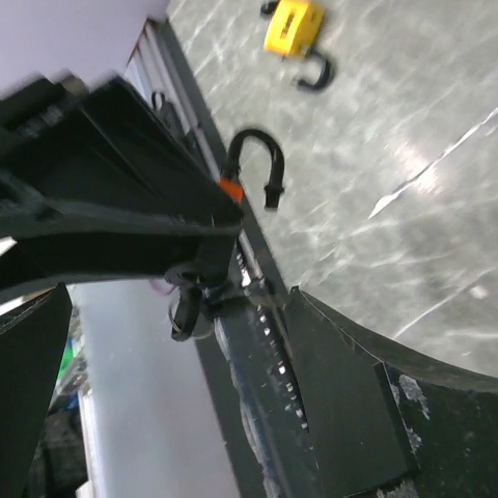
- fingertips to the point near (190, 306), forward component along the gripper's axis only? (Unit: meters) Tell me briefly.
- Roughly 0.009 m.
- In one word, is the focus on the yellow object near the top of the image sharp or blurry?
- Blurry
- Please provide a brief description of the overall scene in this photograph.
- The photograph shows black gripper parts in the foreground, close to the edge of a grey surface with white, marble-like veining. A yellow object with a dark curved hook lies on the surface, and another dark hook with an orange part at its base is visible beside the gripper. A pale panel and some blurred items appear on the left side.
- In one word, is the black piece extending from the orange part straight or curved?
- Curved
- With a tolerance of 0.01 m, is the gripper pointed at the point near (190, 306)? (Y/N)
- N
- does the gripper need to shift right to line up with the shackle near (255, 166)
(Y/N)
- Y
